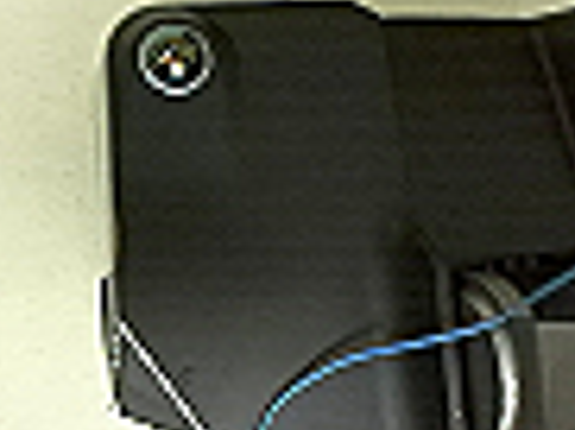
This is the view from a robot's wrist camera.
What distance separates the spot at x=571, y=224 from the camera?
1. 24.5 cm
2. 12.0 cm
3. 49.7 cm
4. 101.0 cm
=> 3. 49.7 cm
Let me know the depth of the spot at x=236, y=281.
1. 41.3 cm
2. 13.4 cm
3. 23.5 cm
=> 1. 41.3 cm
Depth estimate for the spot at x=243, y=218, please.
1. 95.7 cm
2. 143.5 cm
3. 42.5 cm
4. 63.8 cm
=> 3. 42.5 cm
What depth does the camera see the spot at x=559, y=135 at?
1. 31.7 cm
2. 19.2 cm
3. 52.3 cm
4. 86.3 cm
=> 3. 52.3 cm
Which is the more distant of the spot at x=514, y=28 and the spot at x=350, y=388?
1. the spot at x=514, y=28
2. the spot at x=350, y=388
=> 1. the spot at x=514, y=28
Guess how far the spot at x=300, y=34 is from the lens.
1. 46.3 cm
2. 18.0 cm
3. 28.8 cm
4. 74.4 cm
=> 1. 46.3 cm
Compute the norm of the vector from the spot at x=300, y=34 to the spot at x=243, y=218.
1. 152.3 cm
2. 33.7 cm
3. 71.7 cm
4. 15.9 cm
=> 4. 15.9 cm
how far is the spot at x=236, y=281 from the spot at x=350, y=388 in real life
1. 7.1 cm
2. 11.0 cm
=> 2. 11.0 cm
